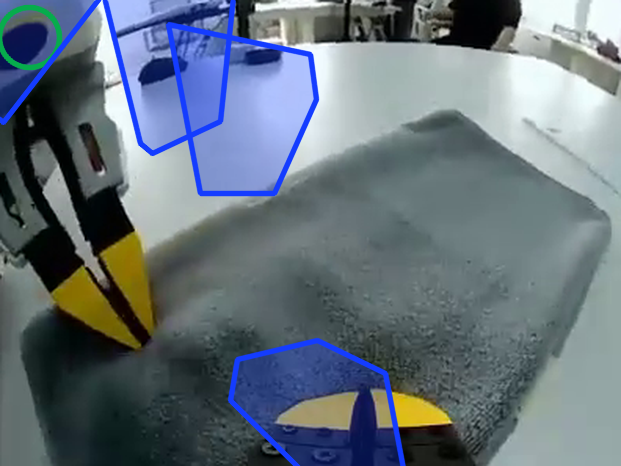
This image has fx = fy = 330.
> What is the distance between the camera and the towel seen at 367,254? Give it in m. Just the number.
0.168
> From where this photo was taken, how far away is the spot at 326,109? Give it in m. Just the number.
0.338
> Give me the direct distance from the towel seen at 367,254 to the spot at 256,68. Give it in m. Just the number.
0.439
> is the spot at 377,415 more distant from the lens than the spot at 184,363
nope
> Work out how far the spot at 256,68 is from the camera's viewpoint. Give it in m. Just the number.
0.487
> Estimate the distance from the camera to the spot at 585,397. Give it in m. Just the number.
0.102
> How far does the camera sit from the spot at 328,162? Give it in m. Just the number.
0.225
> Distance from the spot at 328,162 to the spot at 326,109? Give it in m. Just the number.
0.141
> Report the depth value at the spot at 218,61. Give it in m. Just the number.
0.545
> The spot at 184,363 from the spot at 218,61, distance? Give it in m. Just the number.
0.571
